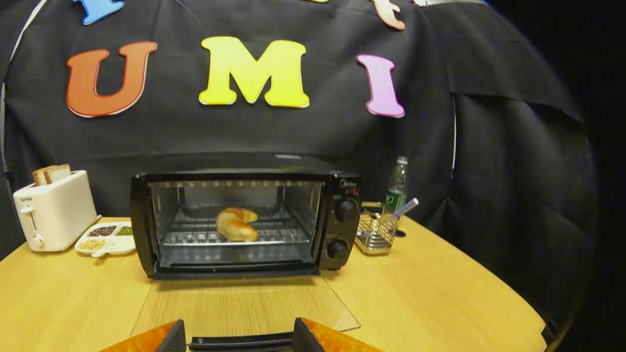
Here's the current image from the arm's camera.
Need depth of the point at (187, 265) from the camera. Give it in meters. 0.291 m
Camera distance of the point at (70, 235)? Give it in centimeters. 29.5 cm
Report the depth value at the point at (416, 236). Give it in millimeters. 572 mm
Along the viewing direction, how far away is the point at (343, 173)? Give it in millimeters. 349 mm
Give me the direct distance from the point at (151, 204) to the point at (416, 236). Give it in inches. 23.0 in
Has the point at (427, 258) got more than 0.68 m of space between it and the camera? no
